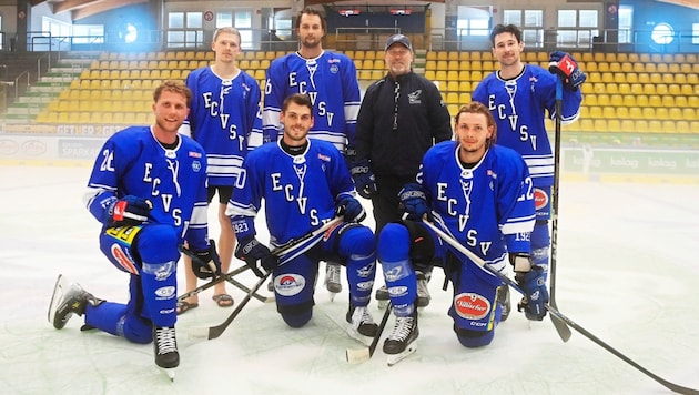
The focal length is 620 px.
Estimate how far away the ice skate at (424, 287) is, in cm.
283.6
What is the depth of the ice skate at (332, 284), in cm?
302.9
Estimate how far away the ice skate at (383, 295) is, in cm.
289.3
